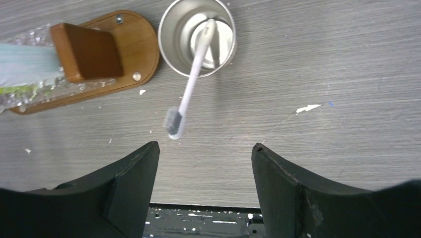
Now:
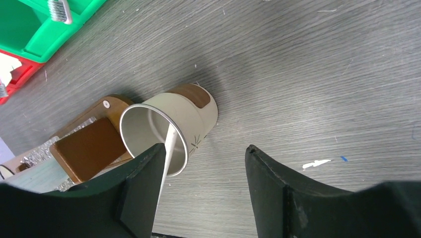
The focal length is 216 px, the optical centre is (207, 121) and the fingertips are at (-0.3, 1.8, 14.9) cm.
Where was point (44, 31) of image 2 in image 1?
out of view
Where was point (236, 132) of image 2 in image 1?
[247, 73]
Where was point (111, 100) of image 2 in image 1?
[128, 16]
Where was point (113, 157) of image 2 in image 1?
[113, 74]
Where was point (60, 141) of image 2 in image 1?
[69, 26]
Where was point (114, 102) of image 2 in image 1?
[130, 19]
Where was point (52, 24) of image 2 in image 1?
out of view
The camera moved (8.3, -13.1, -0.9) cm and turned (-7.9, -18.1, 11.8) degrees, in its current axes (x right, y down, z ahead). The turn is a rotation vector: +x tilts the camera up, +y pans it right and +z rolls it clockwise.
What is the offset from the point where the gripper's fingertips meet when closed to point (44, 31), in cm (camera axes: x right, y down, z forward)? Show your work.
Same point in image 1: out of view, so can't triangulate
Depth by eye ≈ 26.0 cm
Right of the camera ≈ -20.0 cm
Down from the camera ≈ -11.1 cm
Offset = (right, down, depth) − fingertips = (-20.0, -11.1, 26.0) − (-0.3, 1.8, 14.9) = (-19.7, -12.9, 11.1) cm
If I closed now, would that point be between the fingertips? no
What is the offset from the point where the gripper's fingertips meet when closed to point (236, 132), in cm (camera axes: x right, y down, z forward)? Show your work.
Same point in image 1: (247, 73)
Lens distortion: small
With the camera's turn undone = (247, 73) rotated by (7.9, 18.1, -11.8) degrees = (312, 17)
Parallax in y = 17 − 132 = -115 px
Pixels from centre = 17 − 121 = -104 px
Depth = (focal length × move down − pixels from centre × move ahead) / parallax = (216 × (-13.1) − (-104) × (-0.9)) / (-115) = (-2829.6 − 93.6) / (-115) = -2923.2 / (-115) = 25.4 cm
Right of the camera = (x − centre x) × depth / focal length = (236 − 207) × 25.4 / 216 = 3.4 cm
Down from the camera = (y − centre y) × depth / focal length = (132 − 121) × 25.4 / 216 = 1.3 cm
Offset = (right, down, depth) − fingertips = (3.4, 1.3, 25.4) − (-0.3, 1.8, 14.9) = (3.7, -0.5, 10.5) cm
If I closed now, would that point be between the fingertips? no
